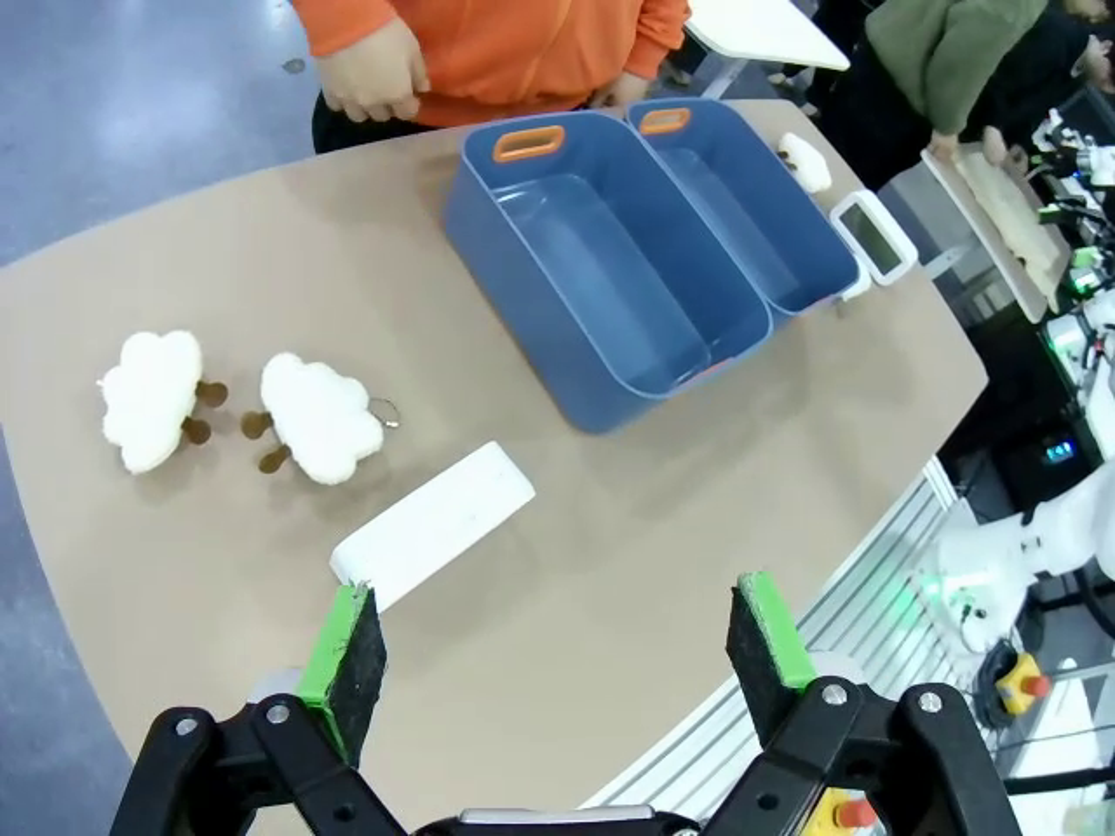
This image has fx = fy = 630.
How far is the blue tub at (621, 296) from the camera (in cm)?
58.4
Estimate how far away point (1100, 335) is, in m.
1.552
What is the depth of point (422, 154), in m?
0.585
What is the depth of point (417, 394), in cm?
48.9
